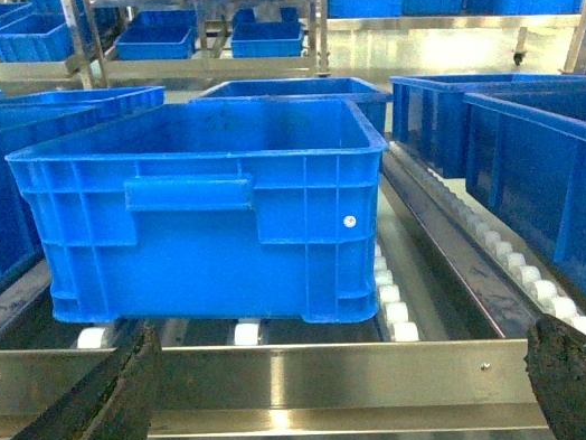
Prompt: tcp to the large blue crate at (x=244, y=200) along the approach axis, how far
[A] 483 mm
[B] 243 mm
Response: B

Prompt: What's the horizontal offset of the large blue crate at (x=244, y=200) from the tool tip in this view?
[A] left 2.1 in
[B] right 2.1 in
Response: A

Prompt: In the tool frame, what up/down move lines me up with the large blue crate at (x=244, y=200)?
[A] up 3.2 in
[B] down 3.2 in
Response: B

